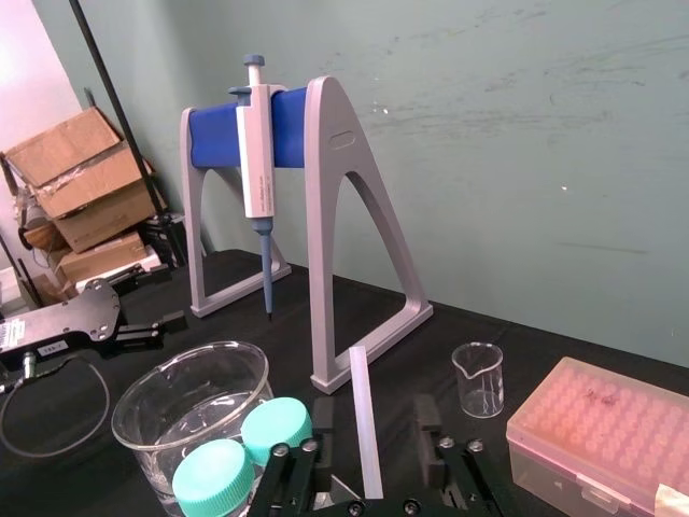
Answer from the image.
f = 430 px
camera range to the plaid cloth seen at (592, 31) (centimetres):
no plaid cloth visible
greater camera distance (pixel (517, 364), the rod seen at (366, 432)):
pixel (517, 364)
